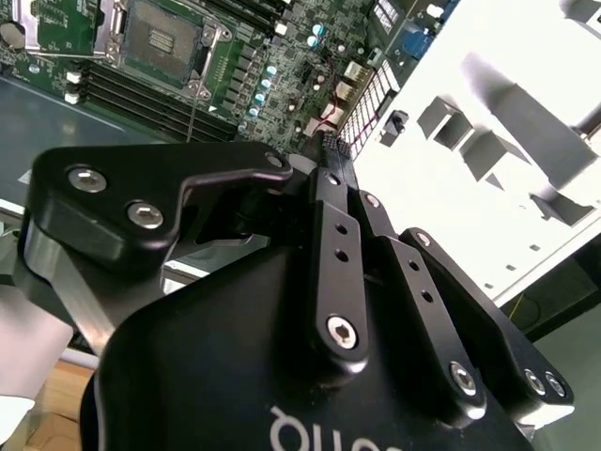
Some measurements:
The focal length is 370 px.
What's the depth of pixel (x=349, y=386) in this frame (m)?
0.070
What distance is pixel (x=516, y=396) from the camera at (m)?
0.089
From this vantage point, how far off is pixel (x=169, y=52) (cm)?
31.1
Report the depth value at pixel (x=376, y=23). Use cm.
25.1
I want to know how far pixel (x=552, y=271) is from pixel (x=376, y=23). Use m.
1.696
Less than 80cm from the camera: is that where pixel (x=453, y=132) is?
yes
